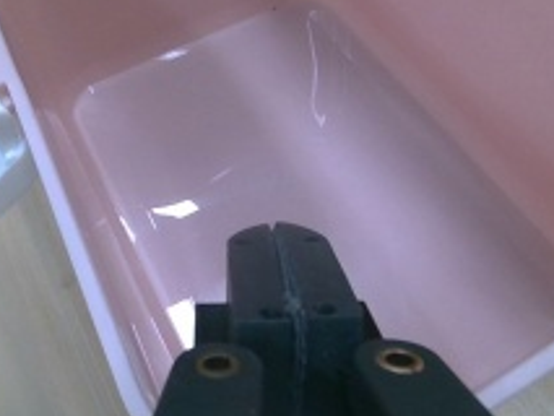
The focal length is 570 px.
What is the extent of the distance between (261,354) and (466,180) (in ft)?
0.600

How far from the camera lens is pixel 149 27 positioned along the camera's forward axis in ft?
0.879

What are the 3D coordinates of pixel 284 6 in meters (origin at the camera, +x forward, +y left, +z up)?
(0.297, -0.003, 0.103)

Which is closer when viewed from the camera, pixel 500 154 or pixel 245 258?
pixel 245 258

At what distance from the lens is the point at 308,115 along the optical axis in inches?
10.32

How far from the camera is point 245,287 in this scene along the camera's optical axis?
0.089 metres

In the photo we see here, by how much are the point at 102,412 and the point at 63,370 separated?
2.3 cm

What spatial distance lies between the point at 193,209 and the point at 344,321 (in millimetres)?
164

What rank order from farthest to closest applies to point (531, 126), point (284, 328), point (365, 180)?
point (365, 180)
point (531, 126)
point (284, 328)

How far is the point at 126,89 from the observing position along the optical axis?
10.69 inches

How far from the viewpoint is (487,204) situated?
9.28 inches

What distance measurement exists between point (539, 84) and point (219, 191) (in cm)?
12.7

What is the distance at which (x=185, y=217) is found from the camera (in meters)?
0.236

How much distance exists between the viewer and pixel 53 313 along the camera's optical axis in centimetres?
21.7

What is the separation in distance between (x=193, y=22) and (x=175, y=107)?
4.7 centimetres

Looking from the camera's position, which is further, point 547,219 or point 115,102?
point 115,102

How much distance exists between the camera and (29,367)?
205 millimetres

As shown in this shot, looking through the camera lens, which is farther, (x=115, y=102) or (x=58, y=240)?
(x=115, y=102)

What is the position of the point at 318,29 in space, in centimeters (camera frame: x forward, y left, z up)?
(28.9, -2.0, 8.8)

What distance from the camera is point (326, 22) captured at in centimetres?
29.1

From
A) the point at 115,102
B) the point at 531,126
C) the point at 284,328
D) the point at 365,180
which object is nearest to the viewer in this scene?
the point at 284,328

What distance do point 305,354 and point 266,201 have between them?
0.529ft

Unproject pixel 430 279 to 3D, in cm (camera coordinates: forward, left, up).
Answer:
(22.2, -5.8, -2.8)
